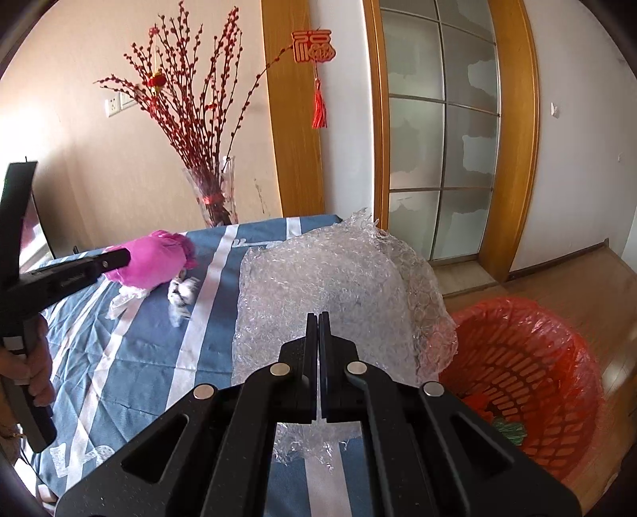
Could you estimate how far the spot at (464, 144) is from the camera? A rough figure will do. Don't use digits.
one hundred eleven centimetres
Depth of the spot at (258, 290) from the viewer? A rough figure will do. Don't use digits.
seventeen centimetres
Tell me how far into the scene the spot at (114, 315) sits, measured from the camera. A rough figure will do. Don't use digits.
twenty-seven centimetres
What's the additional depth of the spot at (116, 296) compared with the spot at (264, 355)? A rough figure will do. Don't use digits.
sixteen centimetres
